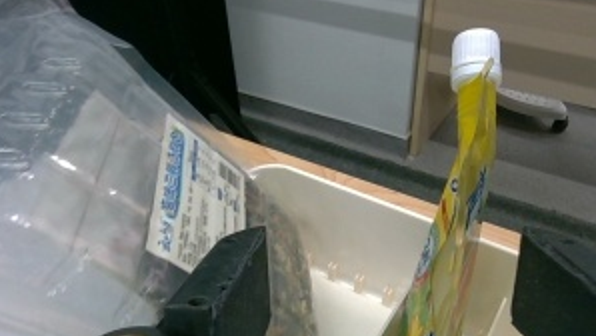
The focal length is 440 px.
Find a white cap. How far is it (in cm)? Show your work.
Location: (479, 41)
Edge pixels: (453, 60), (499, 57)
Span in pixels = √((499 - 453)² + (60 - 57)²) = 46 px
Real span ≈ 1.8 cm
Depth = focal length · real span / span in pixels = 440 · 1.8 / 46 = 17.2 cm
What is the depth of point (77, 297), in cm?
14.4
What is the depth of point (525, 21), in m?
1.165
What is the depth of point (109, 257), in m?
0.155
